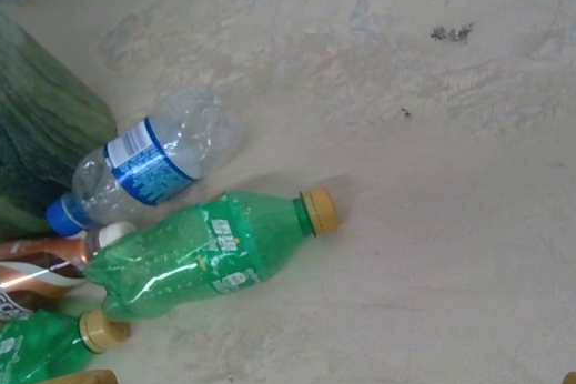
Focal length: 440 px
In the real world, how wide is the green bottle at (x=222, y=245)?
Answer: around 6cm
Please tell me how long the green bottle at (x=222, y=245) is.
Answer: around 15cm
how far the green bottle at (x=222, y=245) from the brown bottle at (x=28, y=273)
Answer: around 16cm
